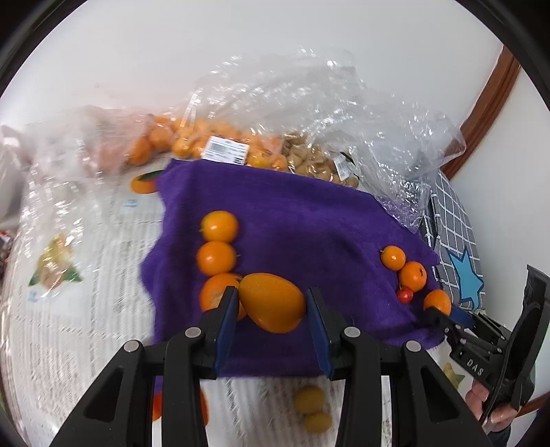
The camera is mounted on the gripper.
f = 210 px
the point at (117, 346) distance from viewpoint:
12.7 centimeters
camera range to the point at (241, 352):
15.6 centimeters
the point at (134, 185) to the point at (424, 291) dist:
41.0 centimeters
